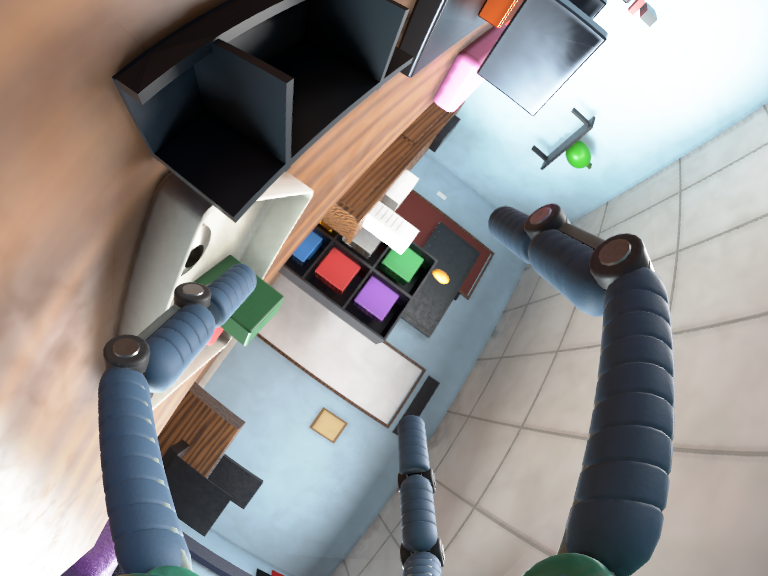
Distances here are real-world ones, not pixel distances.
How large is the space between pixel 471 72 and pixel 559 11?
0.991 feet

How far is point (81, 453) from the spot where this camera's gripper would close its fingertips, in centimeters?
27.5

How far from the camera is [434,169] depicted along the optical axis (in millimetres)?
4994

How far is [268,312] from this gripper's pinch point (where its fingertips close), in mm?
121

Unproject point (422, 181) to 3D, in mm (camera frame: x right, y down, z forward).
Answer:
(564, -1560, 4886)

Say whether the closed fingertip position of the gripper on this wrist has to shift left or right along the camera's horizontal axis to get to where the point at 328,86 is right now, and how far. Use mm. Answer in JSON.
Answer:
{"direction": "left", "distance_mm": 26}

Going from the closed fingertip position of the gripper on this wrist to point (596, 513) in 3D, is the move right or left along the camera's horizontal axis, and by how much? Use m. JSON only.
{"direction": "right", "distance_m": 0.029}

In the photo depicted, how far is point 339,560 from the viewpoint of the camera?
339.3 cm

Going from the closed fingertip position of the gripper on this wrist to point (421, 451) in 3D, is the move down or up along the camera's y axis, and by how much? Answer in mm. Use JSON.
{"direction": "down", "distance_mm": 70}

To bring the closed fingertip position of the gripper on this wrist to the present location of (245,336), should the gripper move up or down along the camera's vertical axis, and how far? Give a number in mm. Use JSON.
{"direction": "down", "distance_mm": 20}

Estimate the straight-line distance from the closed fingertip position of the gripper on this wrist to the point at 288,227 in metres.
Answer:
0.146

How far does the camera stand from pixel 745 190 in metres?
1.506

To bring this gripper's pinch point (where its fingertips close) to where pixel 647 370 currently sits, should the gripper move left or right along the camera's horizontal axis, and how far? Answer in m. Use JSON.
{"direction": "right", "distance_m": 0.043}

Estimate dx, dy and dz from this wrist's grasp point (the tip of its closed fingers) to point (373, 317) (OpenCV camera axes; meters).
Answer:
(-0.092, 0.242, 2.845)

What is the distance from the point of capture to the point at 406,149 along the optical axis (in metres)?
2.814

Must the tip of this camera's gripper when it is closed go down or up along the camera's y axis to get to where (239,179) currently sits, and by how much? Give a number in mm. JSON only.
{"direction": "up", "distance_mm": 57}

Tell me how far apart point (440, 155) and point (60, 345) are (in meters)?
5.281

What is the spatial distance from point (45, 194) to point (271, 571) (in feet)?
15.570

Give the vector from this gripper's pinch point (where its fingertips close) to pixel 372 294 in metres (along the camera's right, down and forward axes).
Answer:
(-0.099, 0.041, 2.809)

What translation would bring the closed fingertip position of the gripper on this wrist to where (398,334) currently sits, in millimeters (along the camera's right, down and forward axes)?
(180, 563, 4105)
